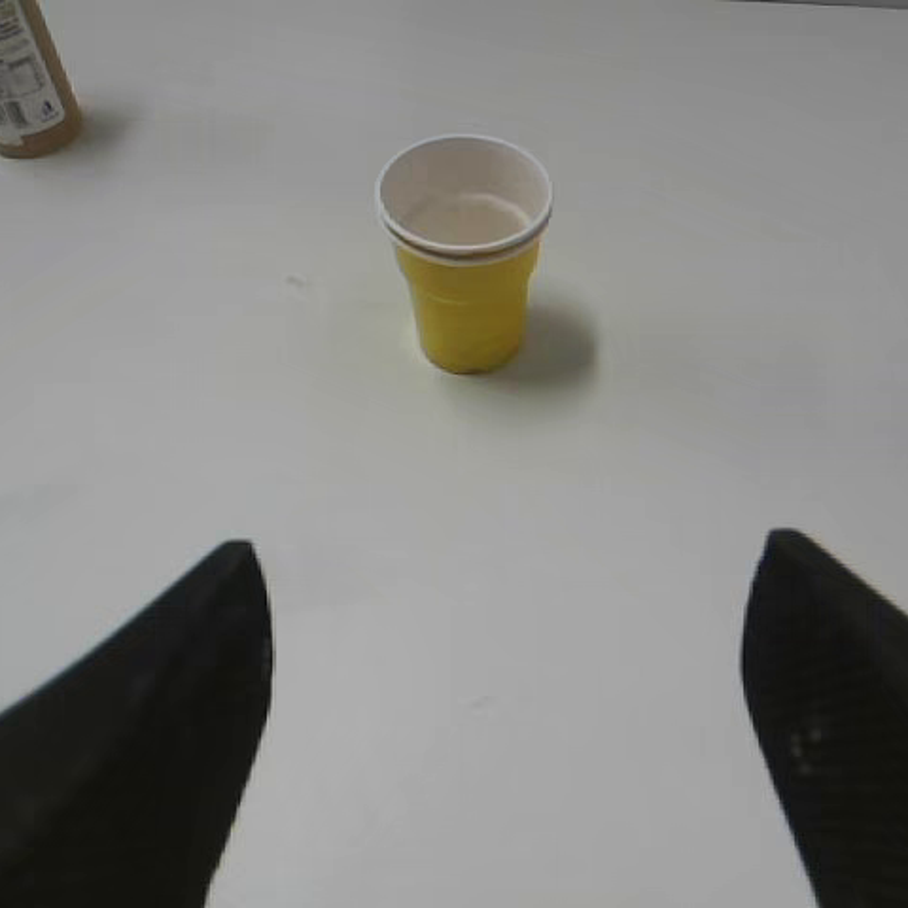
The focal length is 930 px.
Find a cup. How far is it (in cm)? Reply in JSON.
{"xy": [462, 199], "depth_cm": 40.0}
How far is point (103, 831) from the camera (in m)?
0.073
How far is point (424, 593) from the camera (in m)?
0.347
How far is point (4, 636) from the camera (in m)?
0.333
